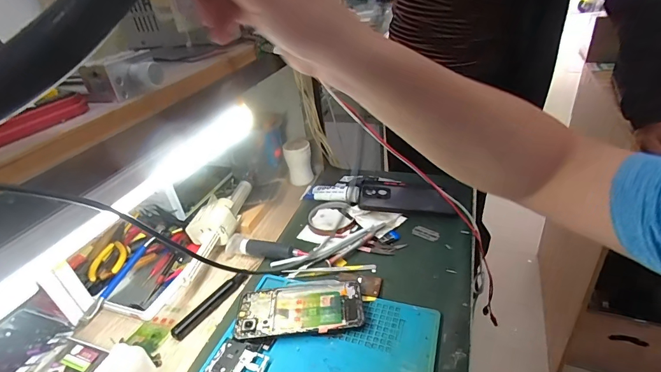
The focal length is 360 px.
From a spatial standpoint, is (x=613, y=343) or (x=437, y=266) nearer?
(x=437, y=266)

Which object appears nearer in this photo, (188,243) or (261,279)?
(261,279)

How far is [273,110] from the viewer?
28.65 inches

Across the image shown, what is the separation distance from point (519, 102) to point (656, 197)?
0.12 metres

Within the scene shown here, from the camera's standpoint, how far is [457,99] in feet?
0.87

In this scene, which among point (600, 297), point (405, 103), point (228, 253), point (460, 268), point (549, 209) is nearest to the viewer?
point (405, 103)

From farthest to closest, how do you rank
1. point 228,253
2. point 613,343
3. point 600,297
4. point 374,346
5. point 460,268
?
point 600,297
point 613,343
point 228,253
point 460,268
point 374,346

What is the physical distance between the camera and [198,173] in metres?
0.82

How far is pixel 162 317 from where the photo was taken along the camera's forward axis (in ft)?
1.59

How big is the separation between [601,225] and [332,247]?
1.132 ft

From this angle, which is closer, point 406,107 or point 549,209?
point 406,107

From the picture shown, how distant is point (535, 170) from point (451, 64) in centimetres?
64.4

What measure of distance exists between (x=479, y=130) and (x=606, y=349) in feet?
3.61

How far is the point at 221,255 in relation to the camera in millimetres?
576

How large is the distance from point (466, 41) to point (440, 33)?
65 mm

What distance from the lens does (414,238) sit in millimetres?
561

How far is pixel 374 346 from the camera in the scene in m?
0.41

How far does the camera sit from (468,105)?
26.8cm

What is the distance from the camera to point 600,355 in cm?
101.6

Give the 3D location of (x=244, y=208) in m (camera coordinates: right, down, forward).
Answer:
(-0.156, 0.041, 0.652)

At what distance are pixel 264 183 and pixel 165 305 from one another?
0.29 meters

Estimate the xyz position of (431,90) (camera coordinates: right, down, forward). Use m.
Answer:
(0.073, -0.069, 0.260)

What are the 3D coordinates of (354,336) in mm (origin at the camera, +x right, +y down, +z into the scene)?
(28, 178, 424)
